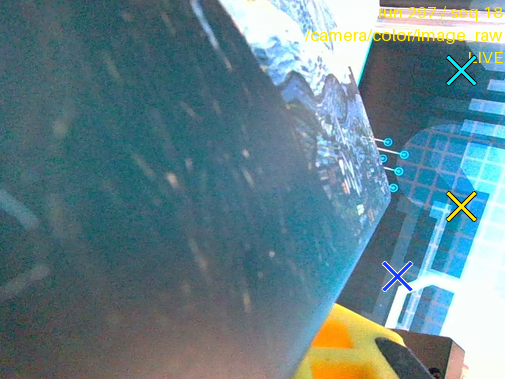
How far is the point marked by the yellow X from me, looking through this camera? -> 60.0 centimeters
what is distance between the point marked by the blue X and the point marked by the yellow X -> 18.6 centimeters
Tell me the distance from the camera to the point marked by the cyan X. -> 61.2 centimeters
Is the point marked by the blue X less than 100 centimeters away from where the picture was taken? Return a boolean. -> true
